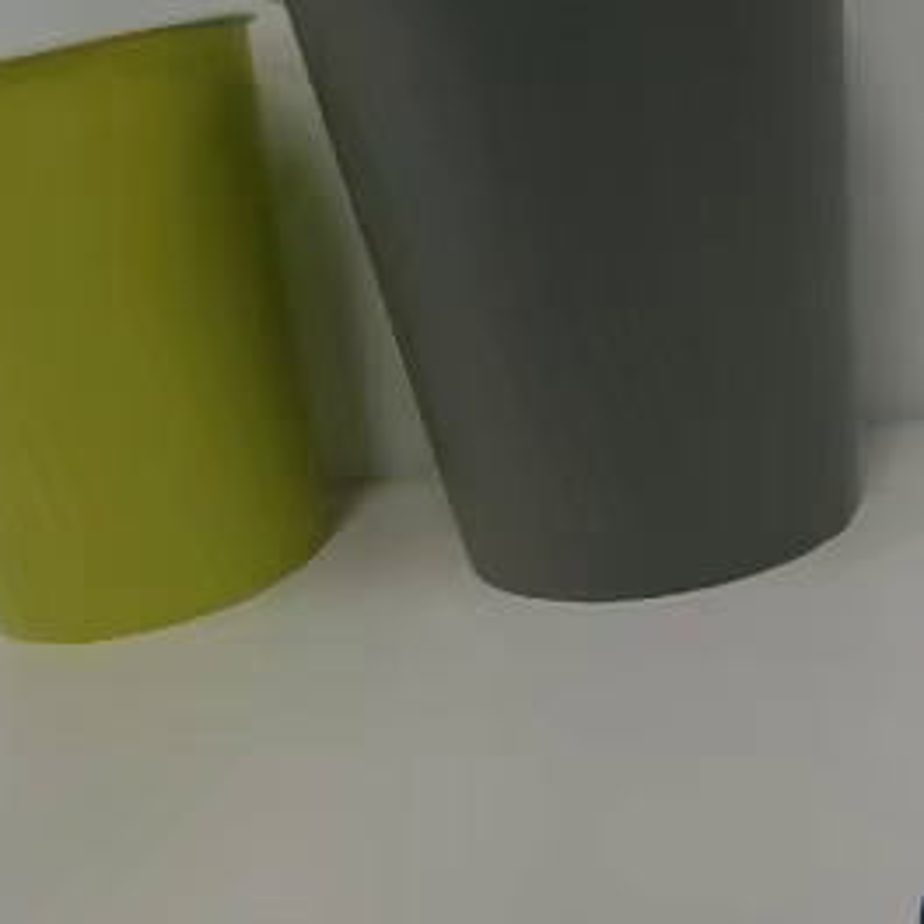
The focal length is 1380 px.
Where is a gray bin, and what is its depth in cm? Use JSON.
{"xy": [603, 218], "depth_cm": 43.5}
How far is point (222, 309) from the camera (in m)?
0.55
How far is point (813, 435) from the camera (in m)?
0.48
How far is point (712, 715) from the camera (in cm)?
40.1
